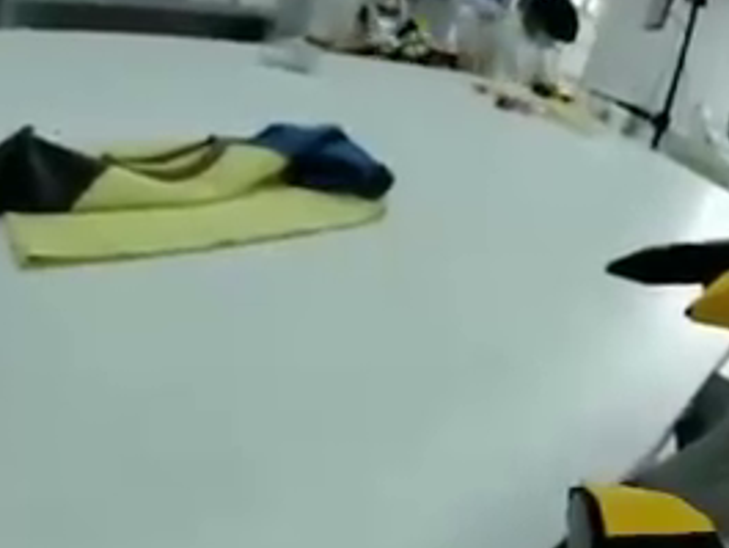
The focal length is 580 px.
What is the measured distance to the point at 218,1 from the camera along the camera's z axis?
2.306 meters

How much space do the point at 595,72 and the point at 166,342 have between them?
556.1cm

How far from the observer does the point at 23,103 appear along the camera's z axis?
1.988 ft

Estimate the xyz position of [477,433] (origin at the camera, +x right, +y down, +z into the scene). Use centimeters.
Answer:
(7.4, 10.2, 36.2)

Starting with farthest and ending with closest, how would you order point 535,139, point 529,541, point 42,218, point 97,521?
point 535,139
point 42,218
point 529,541
point 97,521

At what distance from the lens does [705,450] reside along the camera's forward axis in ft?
1.067

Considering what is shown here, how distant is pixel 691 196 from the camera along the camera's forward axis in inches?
53.27

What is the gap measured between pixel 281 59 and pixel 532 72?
4.348ft

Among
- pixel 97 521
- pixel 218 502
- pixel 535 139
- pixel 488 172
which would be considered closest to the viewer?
pixel 97 521

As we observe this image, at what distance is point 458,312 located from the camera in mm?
485

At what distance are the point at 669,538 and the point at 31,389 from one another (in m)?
0.296

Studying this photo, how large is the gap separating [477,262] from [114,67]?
66.1 cm

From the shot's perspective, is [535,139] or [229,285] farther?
[535,139]

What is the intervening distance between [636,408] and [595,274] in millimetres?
250

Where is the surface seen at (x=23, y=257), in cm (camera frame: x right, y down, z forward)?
(-23.7, -0.9, 35.9)

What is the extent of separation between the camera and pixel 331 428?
32.9 centimetres

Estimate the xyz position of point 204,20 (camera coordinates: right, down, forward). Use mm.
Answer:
(-777, -1283, 2684)

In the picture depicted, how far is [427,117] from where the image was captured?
110.0cm

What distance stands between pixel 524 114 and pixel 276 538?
4.816 feet

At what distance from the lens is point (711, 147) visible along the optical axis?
2956 millimetres

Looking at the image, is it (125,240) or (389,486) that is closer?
(389,486)

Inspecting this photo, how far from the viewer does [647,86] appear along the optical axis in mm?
4740

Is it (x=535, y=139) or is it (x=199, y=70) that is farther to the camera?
(x=535, y=139)
